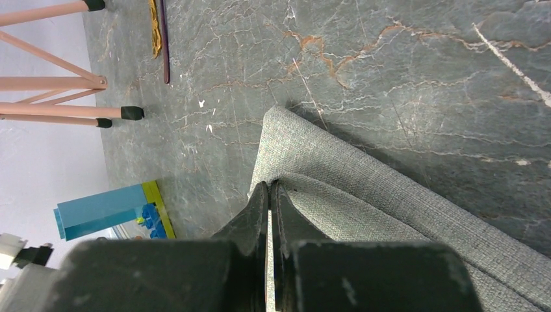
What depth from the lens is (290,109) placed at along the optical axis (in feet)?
0.569

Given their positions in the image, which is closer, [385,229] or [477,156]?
[477,156]

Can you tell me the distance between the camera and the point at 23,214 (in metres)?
0.667

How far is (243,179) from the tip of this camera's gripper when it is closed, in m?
0.082

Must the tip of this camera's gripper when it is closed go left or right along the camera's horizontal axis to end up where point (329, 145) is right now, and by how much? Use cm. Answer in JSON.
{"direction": "right", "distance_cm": 3.0}

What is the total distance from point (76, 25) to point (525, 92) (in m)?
0.775

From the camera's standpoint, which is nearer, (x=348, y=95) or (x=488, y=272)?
(x=488, y=272)

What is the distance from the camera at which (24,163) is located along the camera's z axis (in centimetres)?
63.5

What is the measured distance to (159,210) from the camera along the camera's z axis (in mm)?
387

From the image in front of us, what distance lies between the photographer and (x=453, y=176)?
0.368 ft

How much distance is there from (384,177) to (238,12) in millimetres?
148

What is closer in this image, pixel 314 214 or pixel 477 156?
pixel 477 156

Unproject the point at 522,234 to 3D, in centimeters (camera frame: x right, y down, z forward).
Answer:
(8.8, 2.7, 9.9)

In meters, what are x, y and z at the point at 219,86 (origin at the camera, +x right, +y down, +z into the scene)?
(-0.044, -0.057, 0.229)

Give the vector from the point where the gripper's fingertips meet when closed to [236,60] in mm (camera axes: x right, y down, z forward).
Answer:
(-26, -87, 56)

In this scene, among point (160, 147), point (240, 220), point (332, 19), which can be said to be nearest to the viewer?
point (240, 220)

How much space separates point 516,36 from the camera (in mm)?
91

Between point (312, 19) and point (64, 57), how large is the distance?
2.251ft

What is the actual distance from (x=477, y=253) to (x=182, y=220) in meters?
0.317

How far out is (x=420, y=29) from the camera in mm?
111

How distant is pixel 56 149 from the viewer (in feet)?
2.176

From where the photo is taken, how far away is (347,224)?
137 mm

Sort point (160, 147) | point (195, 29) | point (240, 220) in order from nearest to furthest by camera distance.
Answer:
1. point (240, 220)
2. point (195, 29)
3. point (160, 147)

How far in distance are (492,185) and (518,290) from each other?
1.42 inches

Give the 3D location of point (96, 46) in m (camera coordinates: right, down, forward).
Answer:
(-0.335, -0.209, 0.525)

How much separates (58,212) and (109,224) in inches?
2.35

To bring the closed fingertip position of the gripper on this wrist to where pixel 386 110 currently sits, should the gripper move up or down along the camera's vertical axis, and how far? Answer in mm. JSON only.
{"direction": "up", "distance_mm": 38}
